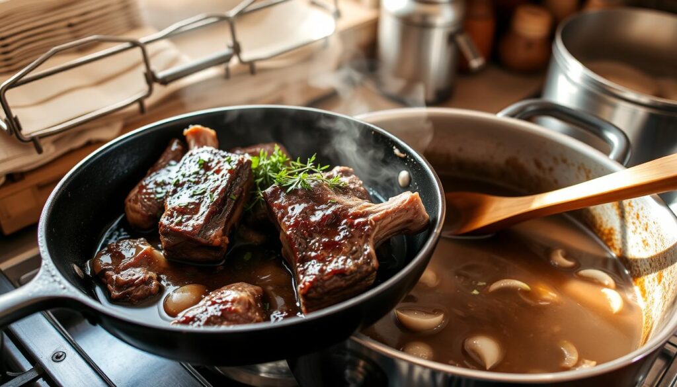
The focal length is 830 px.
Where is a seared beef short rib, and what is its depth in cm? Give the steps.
Location: (338, 236)
Edge pixels: (285, 256), (422, 203)
Size in pixels = sqrt((422 - 285)**2 + (256 - 203)**2) = 147 px
Actual size ~ 10.2 cm
Depth = focal length * actual size / size in pixels = 830 * 10.2 / 147 = 57.6 cm
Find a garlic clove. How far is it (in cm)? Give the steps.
Location: (418, 319)
Edge pixels: (395, 315), (441, 322)
Size in pixels = sqrt((441 - 395)**2 + (322 - 315)**2) = 47 px
Actual size ~ 3.6 cm
Depth = focal length * actual size / size in pixels = 830 * 3.6 / 47 = 63.6 cm
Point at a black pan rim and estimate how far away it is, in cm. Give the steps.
Location: (264, 325)
Edge pixels: (38, 243), (444, 216)
Size in pixels = sqrt((444 - 38)**2 + (243 - 216)**2) = 407 px
Actual size ~ 26.2 cm
Depth = focal length * actual size / size in pixels = 830 * 26.2 / 407 = 53.4 cm
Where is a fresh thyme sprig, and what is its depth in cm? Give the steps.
Location: (285, 173)
Edge pixels: (254, 174), (338, 176)
Size in pixels = sqrt((338 - 254)**2 + (176 - 174)**2) = 84 px
Actual size ~ 6.5 cm
Depth = focal length * actual size / size in pixels = 830 * 6.5 / 84 = 64.2 cm
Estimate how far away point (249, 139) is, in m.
0.71
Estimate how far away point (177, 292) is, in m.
0.58
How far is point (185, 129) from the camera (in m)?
0.67
